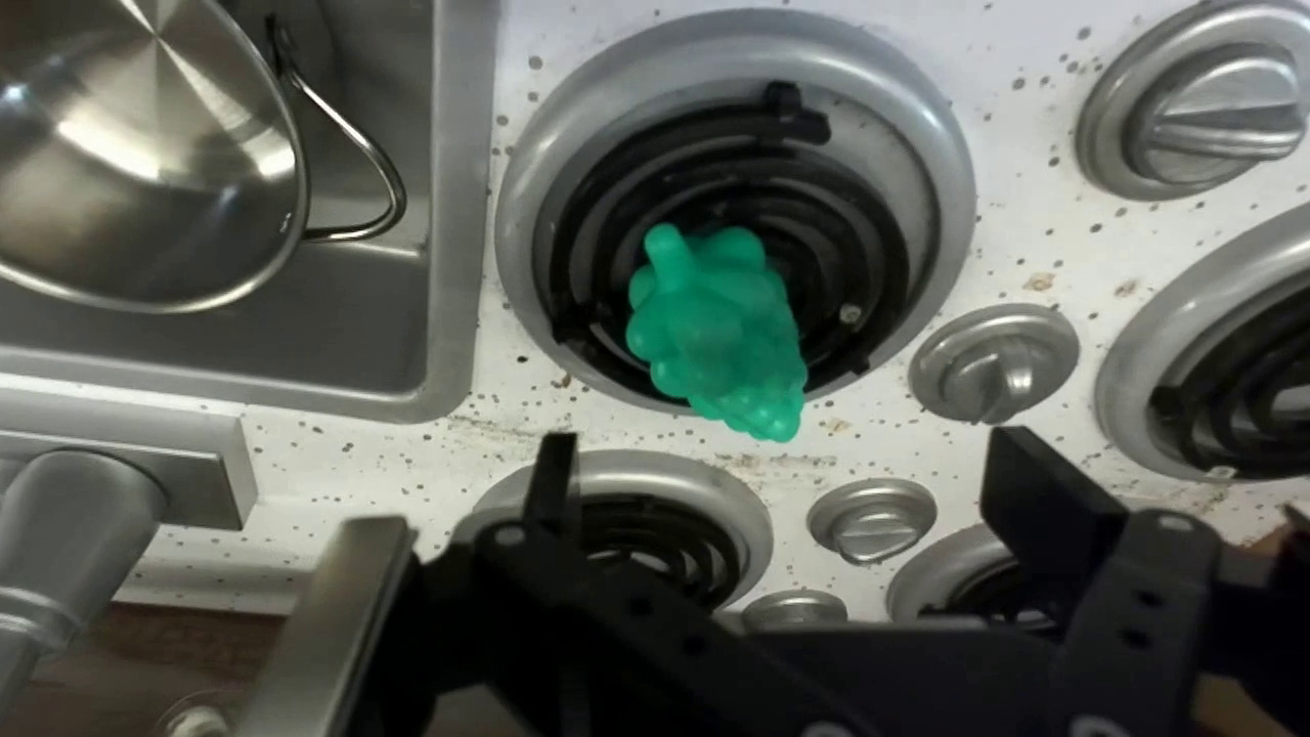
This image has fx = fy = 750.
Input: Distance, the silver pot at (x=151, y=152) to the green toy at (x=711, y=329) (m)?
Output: ~0.217 metres
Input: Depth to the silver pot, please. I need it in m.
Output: ~0.260 metres
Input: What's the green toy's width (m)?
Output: ~0.042 metres
